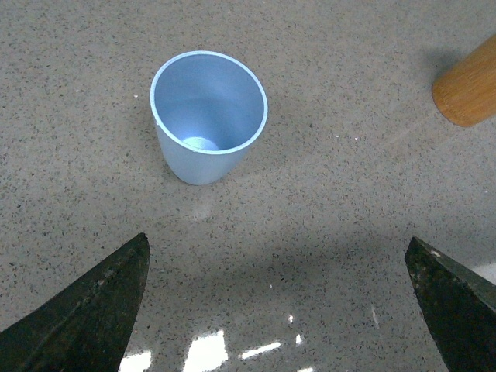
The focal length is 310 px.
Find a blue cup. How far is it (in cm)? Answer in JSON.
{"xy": [207, 100], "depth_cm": 26.0}
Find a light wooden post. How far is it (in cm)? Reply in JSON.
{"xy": [463, 93], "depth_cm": 36.9}
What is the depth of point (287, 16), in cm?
39.1
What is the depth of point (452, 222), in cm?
34.9
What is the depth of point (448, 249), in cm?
33.5
